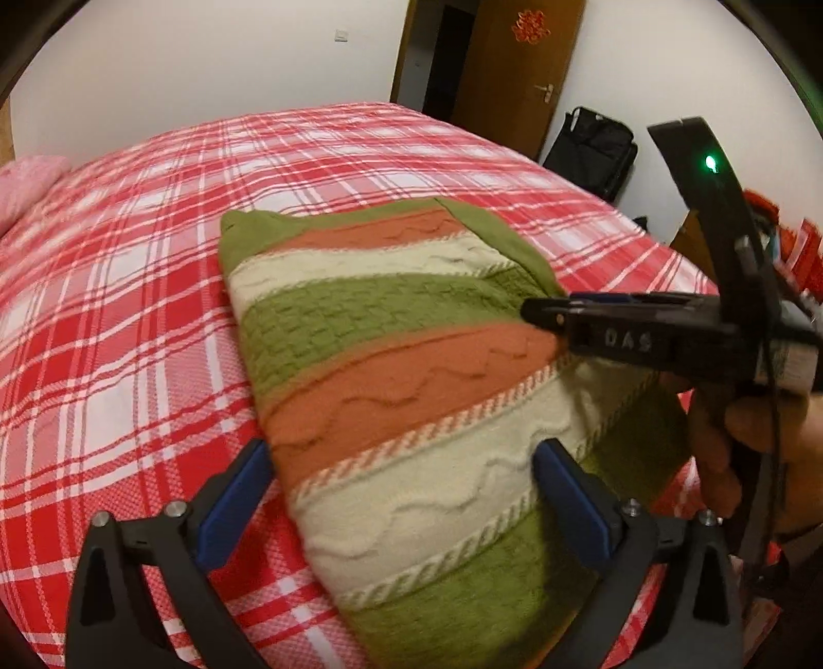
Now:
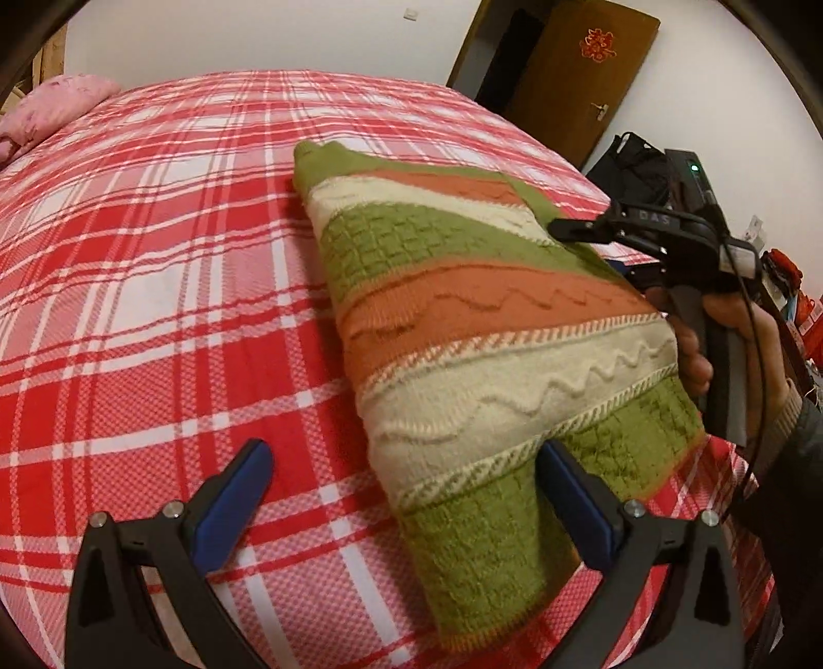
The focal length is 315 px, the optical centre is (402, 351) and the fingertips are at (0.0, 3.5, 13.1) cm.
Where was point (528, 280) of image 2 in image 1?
[455, 350]
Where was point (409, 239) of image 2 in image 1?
[318, 330]
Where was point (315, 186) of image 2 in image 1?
[232, 271]
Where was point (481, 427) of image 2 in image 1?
[401, 538]
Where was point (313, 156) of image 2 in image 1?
[235, 230]
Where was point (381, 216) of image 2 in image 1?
[290, 306]
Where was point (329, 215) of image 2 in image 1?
[244, 308]
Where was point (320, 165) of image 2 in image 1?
[239, 242]
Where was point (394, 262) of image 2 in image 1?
[302, 362]
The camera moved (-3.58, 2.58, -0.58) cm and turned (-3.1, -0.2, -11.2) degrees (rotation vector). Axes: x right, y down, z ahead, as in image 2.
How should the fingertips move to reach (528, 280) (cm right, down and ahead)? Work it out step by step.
Match in image 1: (455, 350)
Lens distortion: too large to triangulate
Depth by eye ≈ 13.0 cm
Right of the camera ≈ 5.6 cm
Down from the camera ≈ -3.1 cm
From the fingertips = (right, down, depth) - fingertips = (5.6, -3.1, 13.0) - (0.0, 3.5, 13.1) = (5.6, -6.6, -0.1) cm
Between the fingers? no
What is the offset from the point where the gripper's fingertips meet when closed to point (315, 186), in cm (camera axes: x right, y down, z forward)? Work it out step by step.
Match in image 1: (232, 271)
Lens distortion: too large to triangulate
Depth by eye ≈ 15.7 cm
Right of the camera ≈ -5.0 cm
Down from the camera ≈ -9.4 cm
From the fingertips = (right, down, depth) - fingertips = (-5.0, -9.4, 15.7) - (0.0, 3.5, 13.1) = (-5.0, -12.9, 2.6) cm
Between the fingers? no
